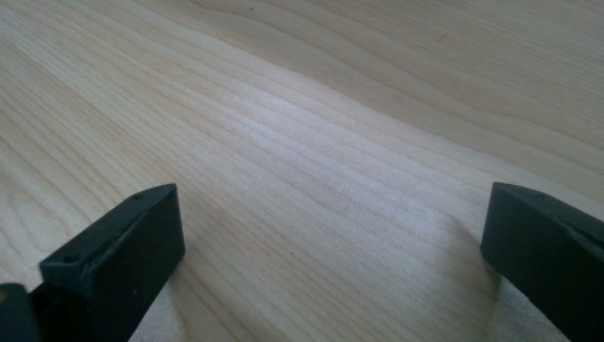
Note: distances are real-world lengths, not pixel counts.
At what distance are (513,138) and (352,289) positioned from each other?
0.09 m

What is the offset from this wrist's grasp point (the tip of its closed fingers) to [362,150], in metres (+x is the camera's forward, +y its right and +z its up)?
(0.006, 0.015, 0.014)

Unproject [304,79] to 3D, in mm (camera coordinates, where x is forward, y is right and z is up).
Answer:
(135, 1, 40)

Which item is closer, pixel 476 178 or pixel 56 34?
pixel 476 178

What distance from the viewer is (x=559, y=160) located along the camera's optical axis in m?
0.12

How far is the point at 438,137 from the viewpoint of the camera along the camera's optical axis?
4.79 inches

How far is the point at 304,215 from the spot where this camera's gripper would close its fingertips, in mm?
13

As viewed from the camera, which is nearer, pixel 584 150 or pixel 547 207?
pixel 547 207

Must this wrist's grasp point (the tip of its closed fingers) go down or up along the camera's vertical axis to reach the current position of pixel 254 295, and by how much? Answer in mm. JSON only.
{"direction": "down", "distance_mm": 32}

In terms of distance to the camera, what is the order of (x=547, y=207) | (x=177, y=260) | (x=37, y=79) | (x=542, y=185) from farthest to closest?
(x=37, y=79) → (x=542, y=185) → (x=177, y=260) → (x=547, y=207)

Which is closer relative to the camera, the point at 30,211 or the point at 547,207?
the point at 547,207

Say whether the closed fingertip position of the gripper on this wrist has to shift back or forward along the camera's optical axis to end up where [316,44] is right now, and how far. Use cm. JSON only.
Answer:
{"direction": "forward", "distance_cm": 3.2}

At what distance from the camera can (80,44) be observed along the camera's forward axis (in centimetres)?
14.4

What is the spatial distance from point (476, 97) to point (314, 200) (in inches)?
3.31

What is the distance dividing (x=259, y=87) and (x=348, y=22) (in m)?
0.06

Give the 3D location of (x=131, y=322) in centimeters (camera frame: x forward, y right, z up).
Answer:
(6.4, -3.6, -3.2)

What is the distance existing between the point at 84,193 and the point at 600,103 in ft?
0.68

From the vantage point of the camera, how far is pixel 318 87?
13.3cm

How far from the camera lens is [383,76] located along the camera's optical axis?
13.6cm

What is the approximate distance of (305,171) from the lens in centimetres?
11.5

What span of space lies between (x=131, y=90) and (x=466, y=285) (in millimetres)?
147

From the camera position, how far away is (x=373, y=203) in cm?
10.9

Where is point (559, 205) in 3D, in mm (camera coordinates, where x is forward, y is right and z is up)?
(69, 58, -8)

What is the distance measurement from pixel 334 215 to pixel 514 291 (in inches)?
2.39

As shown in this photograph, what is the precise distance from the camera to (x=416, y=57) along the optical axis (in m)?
0.14

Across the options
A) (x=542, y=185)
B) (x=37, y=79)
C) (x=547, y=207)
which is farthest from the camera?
(x=37, y=79)

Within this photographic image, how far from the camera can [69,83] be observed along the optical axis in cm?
13.4
